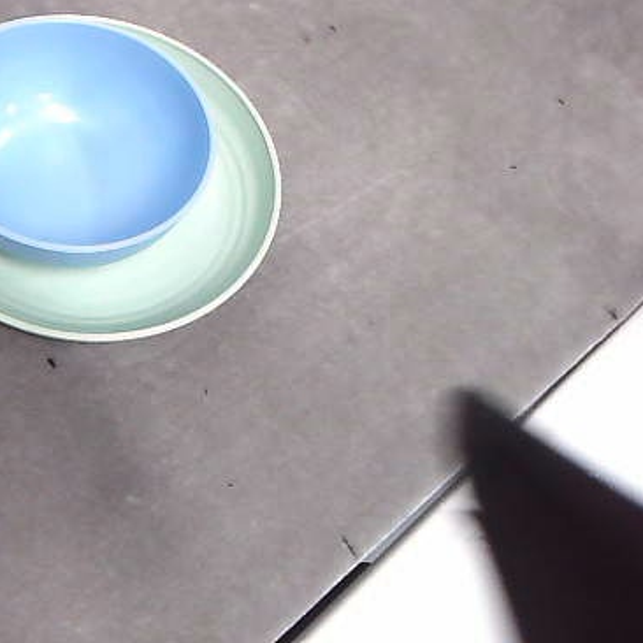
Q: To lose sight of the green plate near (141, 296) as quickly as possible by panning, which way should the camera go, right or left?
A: right
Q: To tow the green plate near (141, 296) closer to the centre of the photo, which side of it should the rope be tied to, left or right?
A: right
